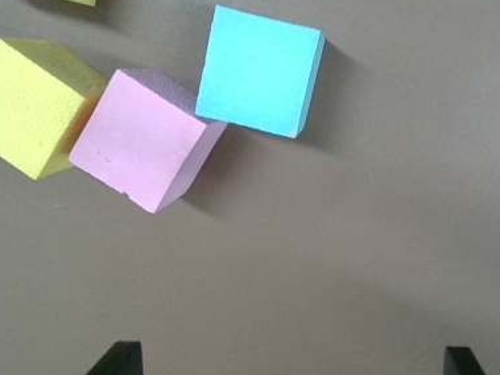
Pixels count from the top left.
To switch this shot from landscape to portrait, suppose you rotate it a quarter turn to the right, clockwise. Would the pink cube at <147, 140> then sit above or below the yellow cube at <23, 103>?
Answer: Below
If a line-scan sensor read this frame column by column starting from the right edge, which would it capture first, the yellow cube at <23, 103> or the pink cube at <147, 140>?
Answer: The pink cube
